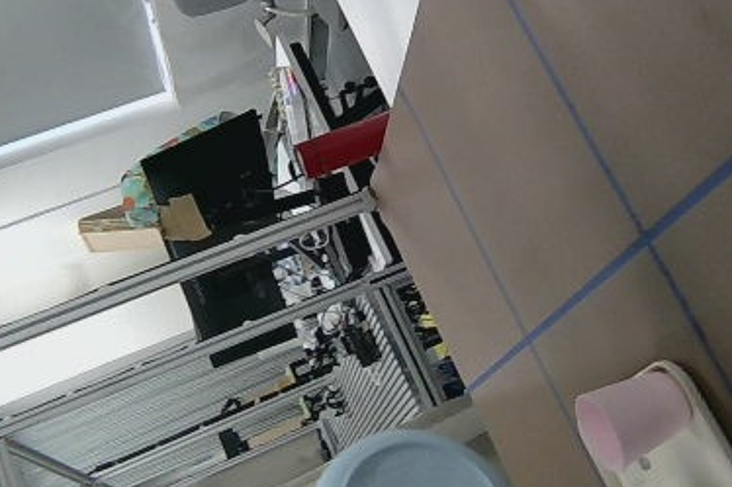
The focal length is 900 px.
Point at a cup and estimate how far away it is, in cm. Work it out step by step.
Location: (627, 417)
Edges: (582, 439), (687, 402)
Size in pixels = √((687 − 582)² + (439 − 402)²) = 111 px
Physical size ≈ 10.4 cm
Depth = focal length × physical size / size in pixels = 900 × 10.4 / 111 = 84.3 cm
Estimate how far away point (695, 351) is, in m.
0.786
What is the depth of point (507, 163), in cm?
101.4
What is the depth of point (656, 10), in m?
0.658
